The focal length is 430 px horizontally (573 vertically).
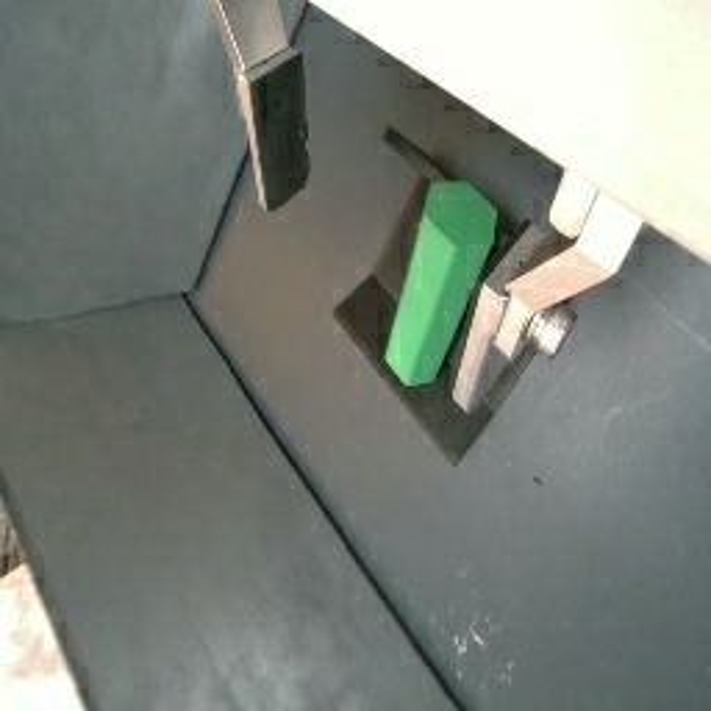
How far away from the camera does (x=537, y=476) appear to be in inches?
11.36

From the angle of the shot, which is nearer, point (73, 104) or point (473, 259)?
point (473, 259)

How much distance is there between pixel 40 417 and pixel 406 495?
0.34 metres

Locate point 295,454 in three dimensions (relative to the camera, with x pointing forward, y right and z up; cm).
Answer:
(39.4, -4.7, -6.7)

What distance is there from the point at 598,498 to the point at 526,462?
45mm

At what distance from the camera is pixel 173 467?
1.265 feet

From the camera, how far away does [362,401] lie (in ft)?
1.16

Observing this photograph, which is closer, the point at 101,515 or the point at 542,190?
the point at 542,190

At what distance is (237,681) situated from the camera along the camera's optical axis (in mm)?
325

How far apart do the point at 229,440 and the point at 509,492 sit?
240 millimetres

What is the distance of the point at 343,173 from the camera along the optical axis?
0.35 metres

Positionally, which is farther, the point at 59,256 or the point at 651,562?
the point at 59,256

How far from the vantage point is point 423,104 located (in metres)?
0.31

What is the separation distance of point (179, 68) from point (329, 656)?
1.233 ft

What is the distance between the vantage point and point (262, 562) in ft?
1.17

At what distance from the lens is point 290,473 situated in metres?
0.38

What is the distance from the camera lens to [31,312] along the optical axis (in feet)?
1.43

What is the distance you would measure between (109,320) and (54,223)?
0.08 meters

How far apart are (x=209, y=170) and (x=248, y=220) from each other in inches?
1.87

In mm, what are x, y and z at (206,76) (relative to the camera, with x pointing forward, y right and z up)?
(361, -118, 176)

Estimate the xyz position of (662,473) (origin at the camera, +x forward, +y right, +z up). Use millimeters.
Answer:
(252, 185, -52)

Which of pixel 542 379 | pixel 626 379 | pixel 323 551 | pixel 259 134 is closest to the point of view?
pixel 259 134

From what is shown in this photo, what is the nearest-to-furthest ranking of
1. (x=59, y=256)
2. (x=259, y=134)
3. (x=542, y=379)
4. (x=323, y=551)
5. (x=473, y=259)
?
(x=259, y=134), (x=473, y=259), (x=542, y=379), (x=323, y=551), (x=59, y=256)
